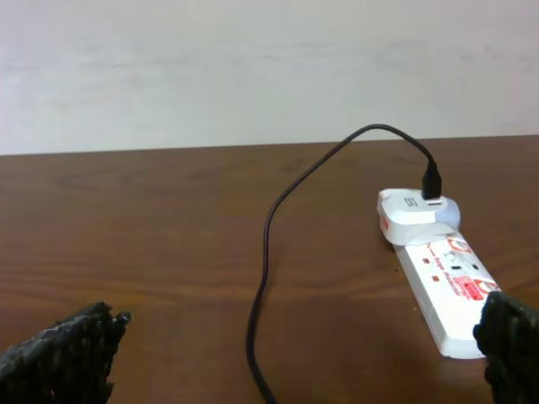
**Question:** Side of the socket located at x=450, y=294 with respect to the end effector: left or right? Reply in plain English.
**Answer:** In the photo, the socket located at x=450, y=294 is found to the right of the gripper.

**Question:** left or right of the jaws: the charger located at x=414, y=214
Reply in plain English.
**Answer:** From the hand's current position, the charger located at x=414, y=214 is to the right.

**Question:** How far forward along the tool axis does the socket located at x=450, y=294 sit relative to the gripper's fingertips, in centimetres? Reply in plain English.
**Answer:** The remaining forward travel before the fingers are even with the socket located at x=450, y=294 is 15.9 centimetres.

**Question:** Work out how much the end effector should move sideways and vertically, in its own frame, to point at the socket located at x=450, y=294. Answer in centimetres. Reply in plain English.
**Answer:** In the gripper's own frame, pointing the fingers straight at the socket located at x=450, y=294 calls for a shift of 12.8 centimetres to the right and 11.6 centimetres down.

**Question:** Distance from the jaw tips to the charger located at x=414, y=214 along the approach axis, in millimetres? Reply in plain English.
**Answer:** Ignoring sideways offset, the charger located at x=414, y=214 is ahead of the fingertips along the gripper's pointing direction by 223 millimetres.

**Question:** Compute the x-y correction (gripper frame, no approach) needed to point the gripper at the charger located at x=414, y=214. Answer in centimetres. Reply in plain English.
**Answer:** Aligning the claw with the charger located at x=414, y=214 in gripper coordinates takes 11.4 centimetres to the right and 7.8 centimetres down.

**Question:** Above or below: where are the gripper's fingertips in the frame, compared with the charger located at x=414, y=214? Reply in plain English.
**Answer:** The gripper's fingertips appear below the charger located at x=414, y=214 in the frame.

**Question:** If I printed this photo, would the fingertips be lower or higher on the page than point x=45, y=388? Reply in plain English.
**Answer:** The fingertips are higher in the photo.

